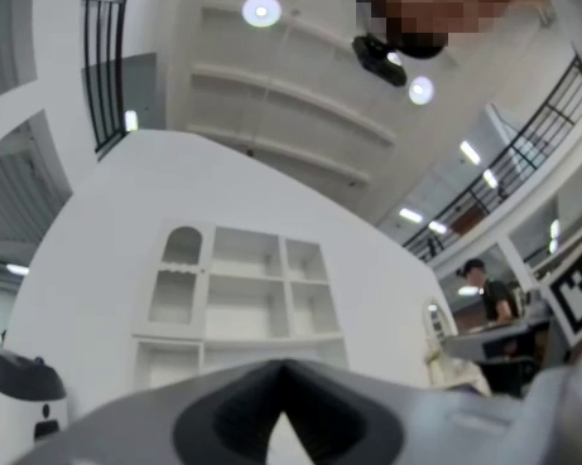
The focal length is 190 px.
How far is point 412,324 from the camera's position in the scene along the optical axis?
1.436 m

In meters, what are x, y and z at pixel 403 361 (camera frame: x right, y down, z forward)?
(0.895, 0.954, 1.145)

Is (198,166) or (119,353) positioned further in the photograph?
(198,166)

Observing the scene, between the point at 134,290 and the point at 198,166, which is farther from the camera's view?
the point at 198,166

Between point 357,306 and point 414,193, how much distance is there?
6037mm

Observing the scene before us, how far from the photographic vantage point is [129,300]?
0.736 metres

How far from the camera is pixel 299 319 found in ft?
3.577

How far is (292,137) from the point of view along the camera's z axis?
5.024 m

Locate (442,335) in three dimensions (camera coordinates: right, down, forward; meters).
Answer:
(1.635, 1.016, 1.531)

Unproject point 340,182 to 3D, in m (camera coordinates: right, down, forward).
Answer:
(1.567, -1.635, 6.054)

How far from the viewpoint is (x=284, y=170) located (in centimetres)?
551.4

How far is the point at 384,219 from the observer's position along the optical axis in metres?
6.021

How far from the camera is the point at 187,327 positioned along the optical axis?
0.621 m

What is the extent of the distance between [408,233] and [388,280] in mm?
6842

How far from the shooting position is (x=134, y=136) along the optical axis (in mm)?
1779

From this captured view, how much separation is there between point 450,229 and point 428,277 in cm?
347.6

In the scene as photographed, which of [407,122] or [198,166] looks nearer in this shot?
[198,166]

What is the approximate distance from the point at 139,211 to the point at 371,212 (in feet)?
21.091

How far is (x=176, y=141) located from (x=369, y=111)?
5.089 m

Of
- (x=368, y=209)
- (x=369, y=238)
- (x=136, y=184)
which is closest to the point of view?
(x=136, y=184)

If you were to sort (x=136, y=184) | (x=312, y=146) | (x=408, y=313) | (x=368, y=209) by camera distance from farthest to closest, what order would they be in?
(x=368, y=209) → (x=312, y=146) → (x=408, y=313) → (x=136, y=184)

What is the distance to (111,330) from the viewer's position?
0.605m

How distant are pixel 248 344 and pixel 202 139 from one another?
236.1 centimetres
